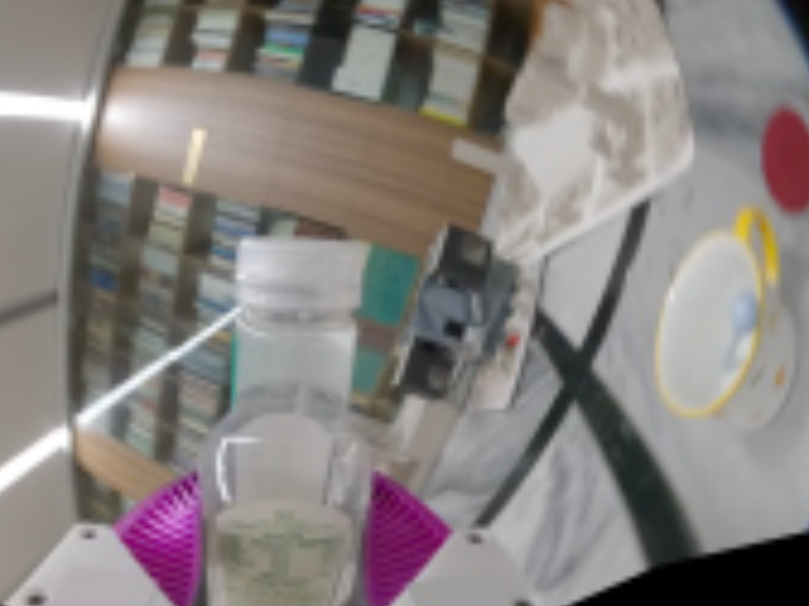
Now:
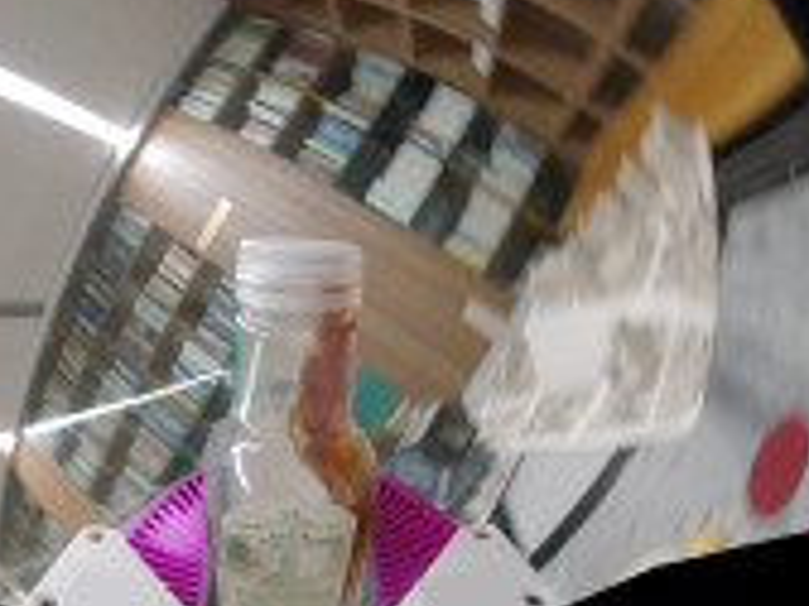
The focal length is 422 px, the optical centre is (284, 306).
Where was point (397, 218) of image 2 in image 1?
[367, 96]
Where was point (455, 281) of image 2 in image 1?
[441, 140]
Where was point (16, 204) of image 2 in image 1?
[0, 205]
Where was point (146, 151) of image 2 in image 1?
[108, 113]
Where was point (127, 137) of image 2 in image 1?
[86, 106]
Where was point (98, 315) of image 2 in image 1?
[111, 281]
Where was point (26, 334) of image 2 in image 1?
[49, 325]
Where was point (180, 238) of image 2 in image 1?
[165, 180]
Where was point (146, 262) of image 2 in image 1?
[141, 214]
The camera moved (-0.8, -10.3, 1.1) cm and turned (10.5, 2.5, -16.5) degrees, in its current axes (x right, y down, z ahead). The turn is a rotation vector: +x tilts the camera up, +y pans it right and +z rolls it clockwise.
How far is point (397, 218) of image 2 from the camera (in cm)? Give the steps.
In image 1: (367, 96)
Lens distortion: too large to triangulate
Estimated depth ≈ 226.1 cm
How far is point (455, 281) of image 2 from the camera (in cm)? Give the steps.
In image 1: (441, 140)
Lens distortion: too large to triangulate
Estimated depth ≈ 213.8 cm
